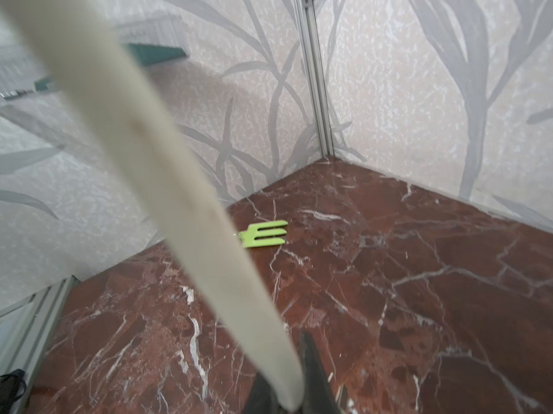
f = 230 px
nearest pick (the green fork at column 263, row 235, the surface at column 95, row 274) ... the green fork at column 263, row 235
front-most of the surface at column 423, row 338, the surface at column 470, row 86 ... the surface at column 423, row 338
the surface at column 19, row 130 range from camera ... 0.447 m
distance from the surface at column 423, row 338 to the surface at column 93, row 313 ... 0.530 m
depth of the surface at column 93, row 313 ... 0.438 m
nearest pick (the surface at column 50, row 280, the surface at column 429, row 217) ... the surface at column 429, row 217
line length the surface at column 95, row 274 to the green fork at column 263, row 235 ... 0.436 m
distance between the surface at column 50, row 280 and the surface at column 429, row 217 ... 0.796 m
